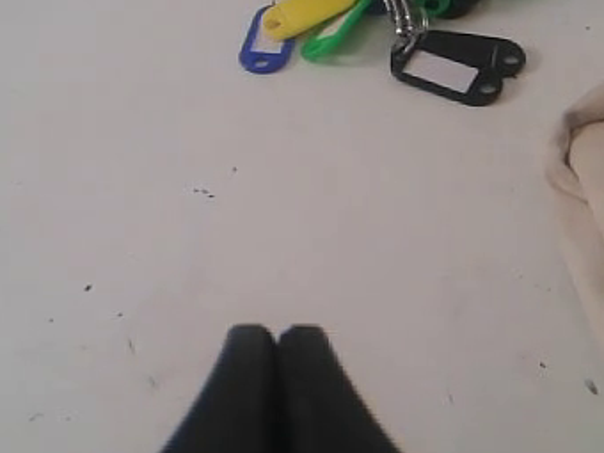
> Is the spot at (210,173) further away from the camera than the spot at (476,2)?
No
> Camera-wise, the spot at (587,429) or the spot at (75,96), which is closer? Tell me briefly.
The spot at (587,429), by the look of it.
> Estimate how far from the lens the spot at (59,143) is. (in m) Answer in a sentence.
I'd say 0.349 m.
